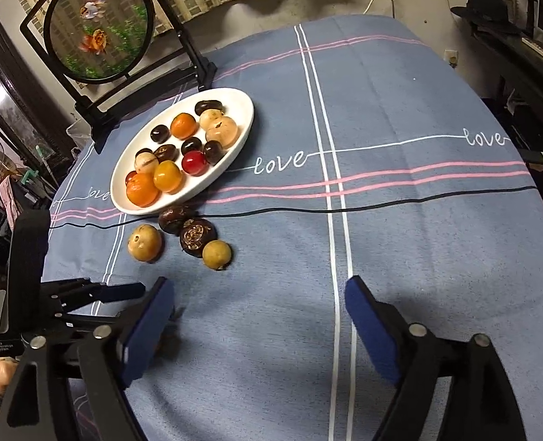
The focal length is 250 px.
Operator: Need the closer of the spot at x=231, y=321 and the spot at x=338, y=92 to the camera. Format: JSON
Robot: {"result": "spot at x=231, y=321"}
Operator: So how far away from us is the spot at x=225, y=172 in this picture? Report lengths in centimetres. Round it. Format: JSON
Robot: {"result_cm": 31}
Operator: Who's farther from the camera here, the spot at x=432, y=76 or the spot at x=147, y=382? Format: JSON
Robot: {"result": "spot at x=432, y=76"}
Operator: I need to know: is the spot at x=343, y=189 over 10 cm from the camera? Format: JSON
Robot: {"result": true}
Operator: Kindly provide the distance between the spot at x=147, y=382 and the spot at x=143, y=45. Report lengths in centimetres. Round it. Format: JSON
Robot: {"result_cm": 59}
